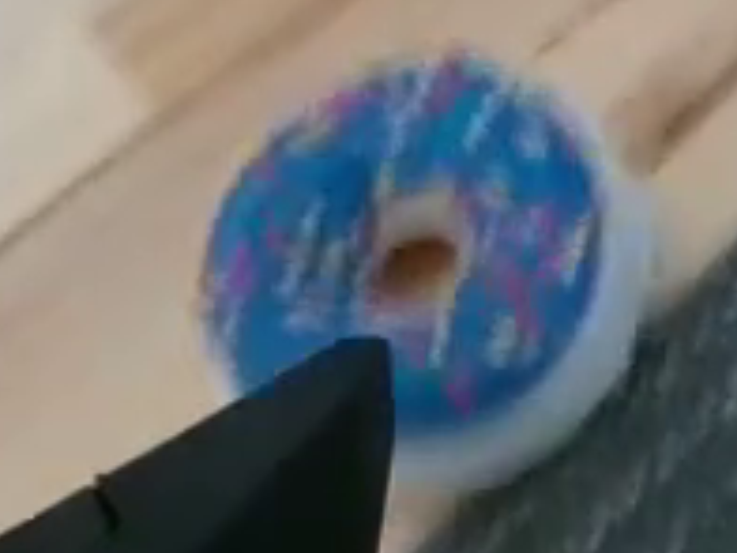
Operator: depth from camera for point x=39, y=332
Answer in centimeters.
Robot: Close to 15.9 cm.
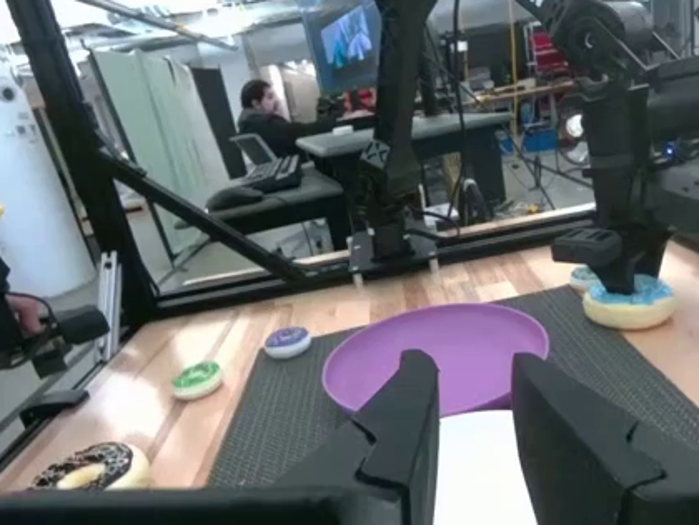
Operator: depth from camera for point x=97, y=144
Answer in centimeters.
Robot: Close to 73.7 cm.
